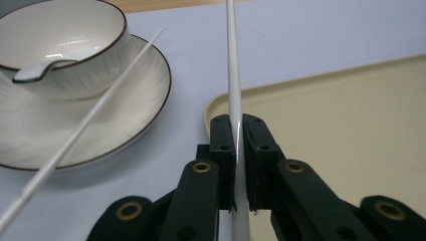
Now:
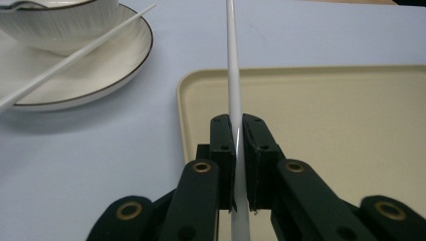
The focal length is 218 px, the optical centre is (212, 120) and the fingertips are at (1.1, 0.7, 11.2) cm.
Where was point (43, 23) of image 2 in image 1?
[66, 78]
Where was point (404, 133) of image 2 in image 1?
out of view
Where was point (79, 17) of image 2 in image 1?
[100, 64]
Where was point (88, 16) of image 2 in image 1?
[108, 61]
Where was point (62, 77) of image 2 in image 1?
[88, 123]
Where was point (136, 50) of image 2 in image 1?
[153, 81]
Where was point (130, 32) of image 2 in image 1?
[143, 62]
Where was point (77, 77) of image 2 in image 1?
[103, 121]
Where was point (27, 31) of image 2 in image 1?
[51, 88]
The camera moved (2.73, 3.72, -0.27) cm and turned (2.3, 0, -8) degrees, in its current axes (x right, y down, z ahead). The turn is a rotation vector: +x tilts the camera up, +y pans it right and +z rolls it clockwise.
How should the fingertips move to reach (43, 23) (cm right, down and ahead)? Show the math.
Match in image 1: (66, 78)
Lens distortion: small
Corrected for the turn = (66, 78) rotated by (-2.3, 0, 8) degrees = (74, 67)
Parallax in y = 67 − 23 = 44 px
Pixels from centre = 67 − 120 = -53 px
Depth = (focal length × move down − pixels from centre × move ahead) / parallax = (218 × 3.72 − (-53) × (-0.27)) / 44 = (810.96 − 14.31) / 44 = 796.65 / 44 = 18.1 cm
Right of the camera = (x − centre x) × depth / focal length = (43 − 212) × 18.1 / 218 = -14.0 cm
Down from the camera = (y − centre y) × depth / focal length = (23 − 120) × 18.1 / 218 = -8.1 cm
From the fingertips = (right, down, depth) − fingertips = (-14.0, -8.1, 18.1) − (1.1, 0.7, 11.2) = (-15.1, -8.8, 6.9) cm
Would the fingertips close on that exact spot? no
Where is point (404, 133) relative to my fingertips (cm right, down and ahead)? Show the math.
Match in image 1: out of view, so can't triangulate
Depth ≈ 23.5 cm
Right of the camera ≈ 21.0 cm
Down from the camera ≈ 1.4 cm
From the fingertips = (right, down, depth) − fingertips = (21.0, 1.4, 23.5) − (1.1, 0.7, 11.2) = (19.9, 0.7, 12.3) cm
Would the fingertips close on that exact spot? no
